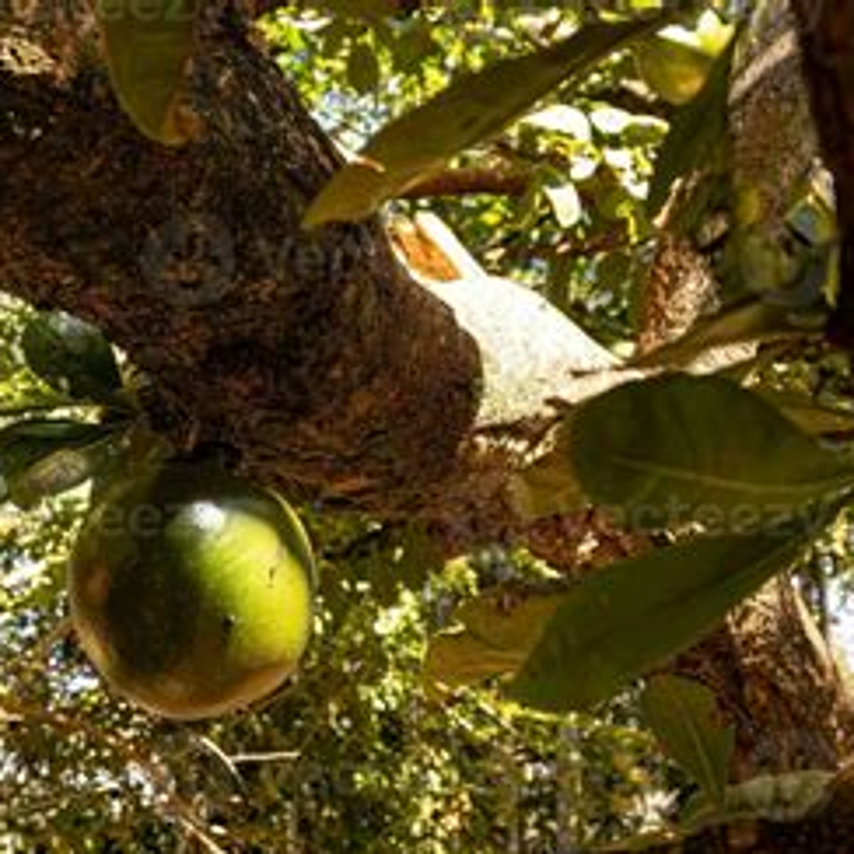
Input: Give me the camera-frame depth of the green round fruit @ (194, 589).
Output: Close to 1.436 m.
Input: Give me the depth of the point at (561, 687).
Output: Close to 0.966 m.
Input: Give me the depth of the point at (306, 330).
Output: Close to 1.377 m.
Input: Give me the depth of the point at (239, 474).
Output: Close to 1.513 m.
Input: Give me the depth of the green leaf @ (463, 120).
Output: Close to 1.009 m.
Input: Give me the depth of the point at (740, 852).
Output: Close to 1.015 m.
